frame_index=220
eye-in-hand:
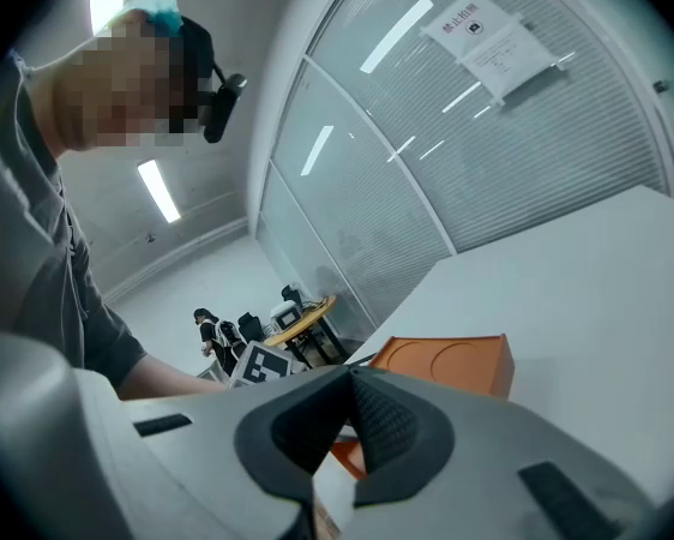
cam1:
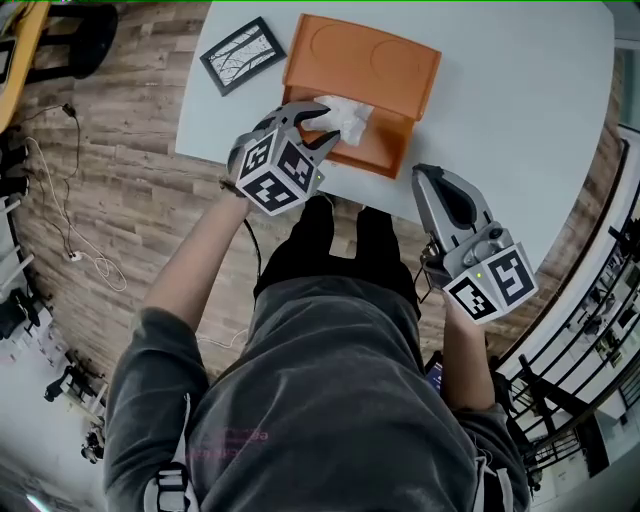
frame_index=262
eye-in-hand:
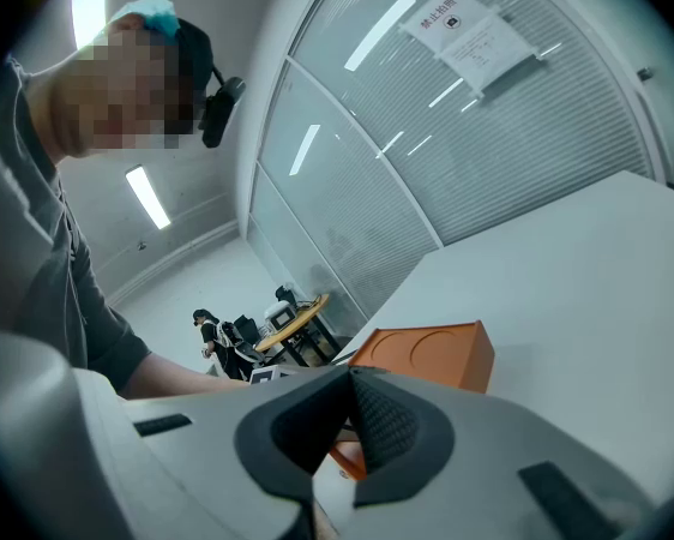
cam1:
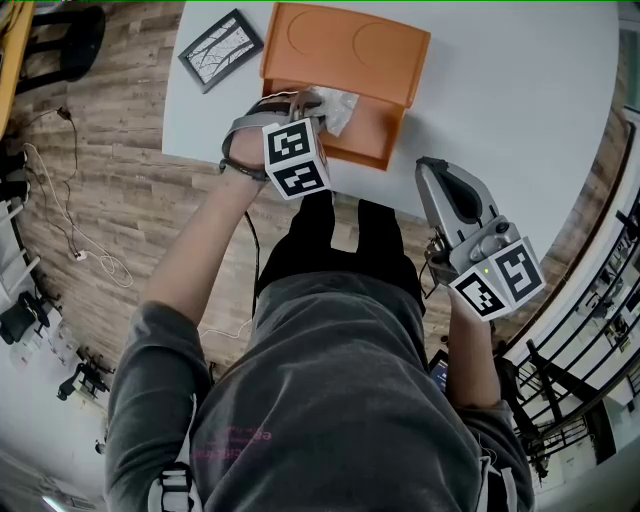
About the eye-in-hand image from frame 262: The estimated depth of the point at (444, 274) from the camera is fifty-nine centimetres.
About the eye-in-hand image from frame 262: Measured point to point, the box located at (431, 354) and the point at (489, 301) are twenty-two centimetres apart.
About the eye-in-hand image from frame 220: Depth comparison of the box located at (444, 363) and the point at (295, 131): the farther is the point at (295, 131).
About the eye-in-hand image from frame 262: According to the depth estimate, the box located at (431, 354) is twenty-four centimetres from the camera.
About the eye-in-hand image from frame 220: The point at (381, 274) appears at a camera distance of one hundred thirty-six centimetres.
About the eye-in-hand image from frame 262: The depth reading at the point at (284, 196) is one hundred seventy-three centimetres.
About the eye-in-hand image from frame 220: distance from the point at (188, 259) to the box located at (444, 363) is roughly four hundred twenty-seven centimetres
